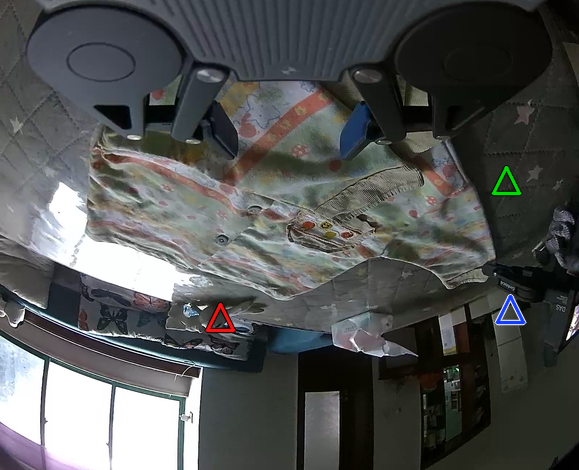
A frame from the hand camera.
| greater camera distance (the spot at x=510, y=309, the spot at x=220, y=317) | spot at x=510, y=309 |
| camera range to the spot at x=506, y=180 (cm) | 21 |
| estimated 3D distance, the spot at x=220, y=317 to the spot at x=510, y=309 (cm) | 463 |
